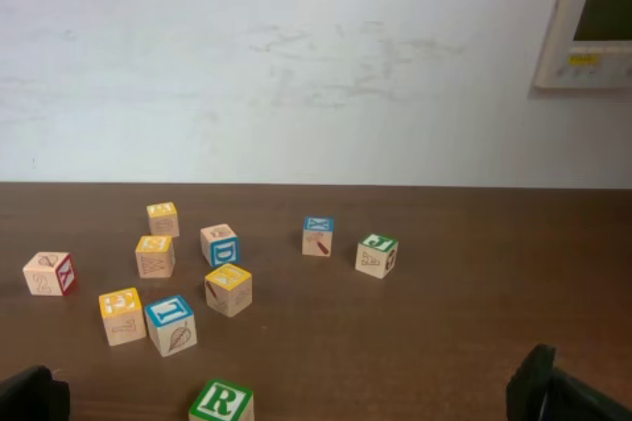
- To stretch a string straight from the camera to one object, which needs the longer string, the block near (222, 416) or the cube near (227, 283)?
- the cube
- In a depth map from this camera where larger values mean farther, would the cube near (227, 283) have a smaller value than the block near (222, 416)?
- no
